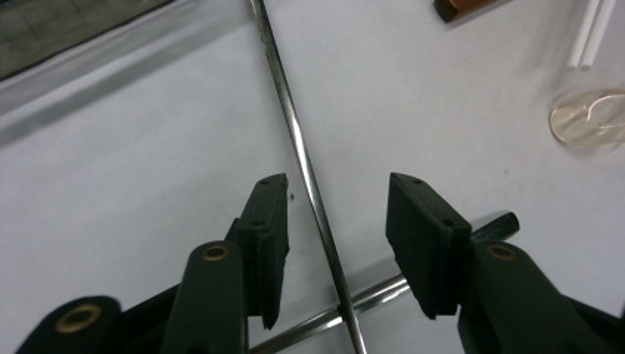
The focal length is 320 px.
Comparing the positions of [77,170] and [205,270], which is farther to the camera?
[77,170]

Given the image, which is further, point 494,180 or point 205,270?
point 494,180

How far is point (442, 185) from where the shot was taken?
5.63 inches

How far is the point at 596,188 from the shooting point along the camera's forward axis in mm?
150

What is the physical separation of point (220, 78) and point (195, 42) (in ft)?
0.070

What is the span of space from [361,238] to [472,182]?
58 millimetres

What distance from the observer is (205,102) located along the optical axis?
0.140 meters

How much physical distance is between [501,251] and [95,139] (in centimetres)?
14.9

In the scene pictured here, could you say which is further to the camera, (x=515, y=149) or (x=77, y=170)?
(x=515, y=149)

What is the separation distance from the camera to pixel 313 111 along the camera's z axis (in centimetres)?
14.4

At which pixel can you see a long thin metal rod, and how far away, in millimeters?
[302,170], 138 millimeters

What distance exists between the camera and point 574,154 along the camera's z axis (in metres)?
0.152

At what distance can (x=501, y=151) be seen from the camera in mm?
149

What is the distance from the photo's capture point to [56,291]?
11.9 centimetres

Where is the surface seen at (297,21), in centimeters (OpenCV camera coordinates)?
(-0.7, -7.4, 15.2)

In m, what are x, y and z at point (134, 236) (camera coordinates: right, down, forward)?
(-0.070, 0.023, 0.126)

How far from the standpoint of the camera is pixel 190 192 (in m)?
0.131

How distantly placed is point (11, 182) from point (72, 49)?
0.060 meters
